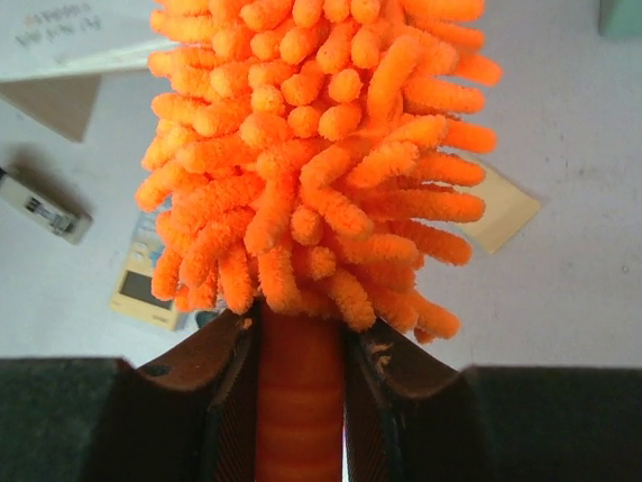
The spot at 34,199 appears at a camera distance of 43.0 centimetres.
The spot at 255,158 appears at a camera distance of 11.0 centimetres.
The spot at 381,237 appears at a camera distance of 10.6 centimetres.
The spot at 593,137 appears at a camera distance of 34.6 centimetres.
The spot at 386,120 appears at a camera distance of 10.8 centimetres.
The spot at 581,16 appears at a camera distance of 37.6 centimetres.
